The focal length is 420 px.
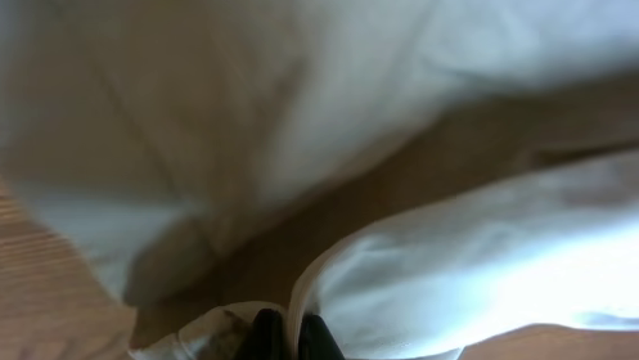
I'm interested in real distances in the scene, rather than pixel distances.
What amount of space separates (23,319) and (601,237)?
30.6 centimetres

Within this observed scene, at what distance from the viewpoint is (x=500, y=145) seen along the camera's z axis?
0.180 m

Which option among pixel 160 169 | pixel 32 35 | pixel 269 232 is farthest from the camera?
pixel 269 232

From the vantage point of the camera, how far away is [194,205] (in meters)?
0.184

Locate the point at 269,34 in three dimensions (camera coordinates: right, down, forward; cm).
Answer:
(-1.8, -5.2, 14.7)

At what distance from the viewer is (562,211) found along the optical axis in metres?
0.196

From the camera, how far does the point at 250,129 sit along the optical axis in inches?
6.53

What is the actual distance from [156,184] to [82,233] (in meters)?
0.048

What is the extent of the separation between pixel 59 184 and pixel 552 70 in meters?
0.206

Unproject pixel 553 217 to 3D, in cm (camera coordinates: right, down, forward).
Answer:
(10.7, 1.7, 19.7)

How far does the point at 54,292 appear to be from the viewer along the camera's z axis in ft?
0.703

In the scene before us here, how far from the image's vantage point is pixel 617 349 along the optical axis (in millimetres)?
286

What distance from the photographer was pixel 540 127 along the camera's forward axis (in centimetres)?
17.9

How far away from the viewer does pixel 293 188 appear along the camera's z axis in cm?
18.1

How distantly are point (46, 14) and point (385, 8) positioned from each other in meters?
0.118

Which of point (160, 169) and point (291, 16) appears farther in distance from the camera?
point (160, 169)

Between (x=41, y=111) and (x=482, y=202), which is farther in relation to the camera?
(x=482, y=202)

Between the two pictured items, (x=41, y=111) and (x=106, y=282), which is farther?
(x=106, y=282)

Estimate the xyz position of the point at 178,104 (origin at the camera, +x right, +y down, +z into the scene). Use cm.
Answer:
(-5.5, -2.9, 16.0)

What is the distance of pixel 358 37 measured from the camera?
0.150 meters

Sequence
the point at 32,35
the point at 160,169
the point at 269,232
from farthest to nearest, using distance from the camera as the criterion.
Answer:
the point at 269,232 → the point at 160,169 → the point at 32,35

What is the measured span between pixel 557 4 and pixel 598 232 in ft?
0.357

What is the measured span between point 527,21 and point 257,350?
147 millimetres
